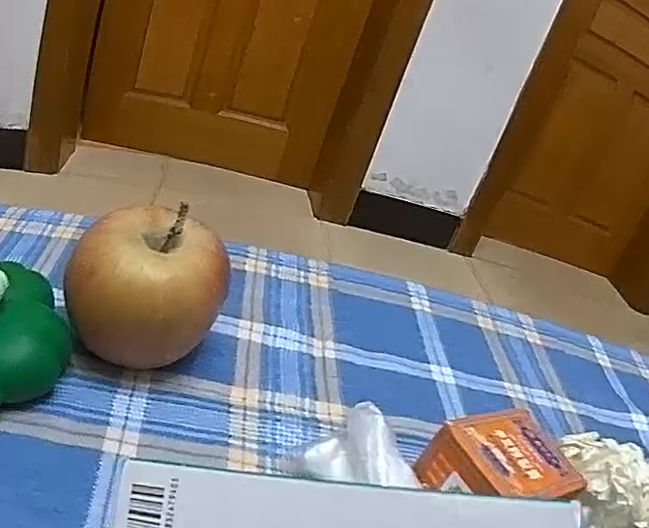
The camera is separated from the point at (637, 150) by 6.7 feet.
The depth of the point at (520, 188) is 6.8 feet.
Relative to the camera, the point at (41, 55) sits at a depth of 4.7 feet.
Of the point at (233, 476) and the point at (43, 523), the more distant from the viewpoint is the point at (43, 523).
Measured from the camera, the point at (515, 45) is 5.2 feet away.
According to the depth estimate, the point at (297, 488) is 0.3 feet from the camera.
